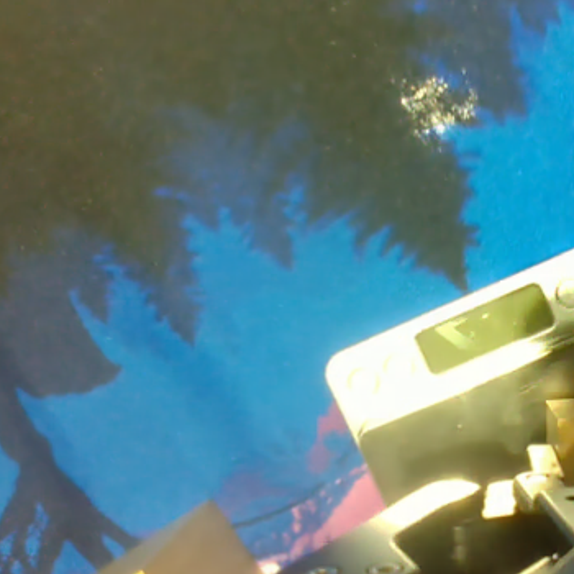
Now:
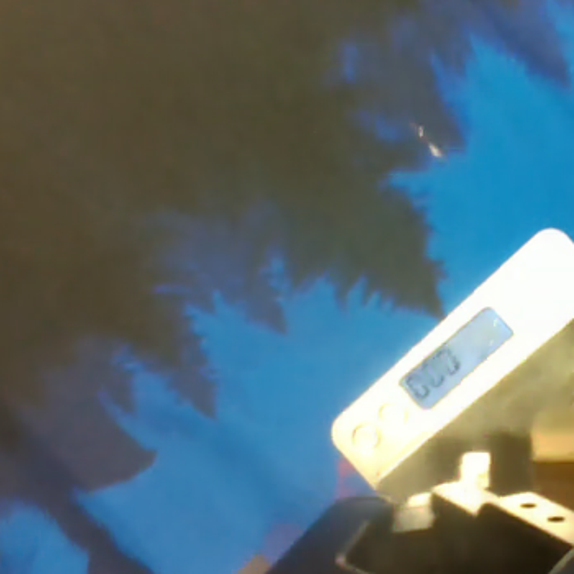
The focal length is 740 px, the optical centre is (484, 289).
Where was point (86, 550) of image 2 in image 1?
[17, 461]
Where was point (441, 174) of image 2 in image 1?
[495, 138]
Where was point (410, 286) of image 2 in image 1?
[435, 249]
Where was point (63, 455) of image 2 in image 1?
[14, 349]
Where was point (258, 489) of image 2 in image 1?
[222, 430]
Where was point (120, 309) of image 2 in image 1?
[113, 204]
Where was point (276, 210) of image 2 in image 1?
[308, 136]
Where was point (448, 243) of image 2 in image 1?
[486, 213]
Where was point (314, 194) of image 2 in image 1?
[353, 128]
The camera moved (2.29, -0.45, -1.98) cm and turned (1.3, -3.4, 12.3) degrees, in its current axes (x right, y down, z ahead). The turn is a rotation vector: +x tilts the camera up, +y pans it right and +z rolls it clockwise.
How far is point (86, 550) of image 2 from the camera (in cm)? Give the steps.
Same point in image 1: (17, 461)
Lens distortion: small
Corrected for the turn = (17, 461) rotated by (-1.3, 3.4, -12.3) degrees = (120, 561)
Parallax in x = 120 − 86 = 34 px
Pixels from centre = 120 − 484 = -364 px
Depth = (focal length × move right − pixels from centre × move ahead) ÷ parallax = (740 × 2.29 − (-364) × (-1.98)) ÷ 34 = (1694.6 − 720.72) ÷ 34 = 973.88 ÷ 34 = 28.6 cm
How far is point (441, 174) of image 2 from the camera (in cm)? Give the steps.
Same point in image 1: (495, 138)
Lens distortion: small
Corrected for the turn = (495, 138) rotated by (-1.3, 3.4, -12.3) degrees = (508, 152)
Parallax in x = 508 − 441 = 67 px
Pixels from centre = 508 − 484 = 24 px
Depth = (focal length × move right − pixels from centre × move ahead) ÷ parallax = (740 × 2.29 − 24 × (-1.98)) ÷ 67 = (1694.6 − (-47.52)) ÷ 67 = 1742.12 ÷ 67 = 26.0 cm
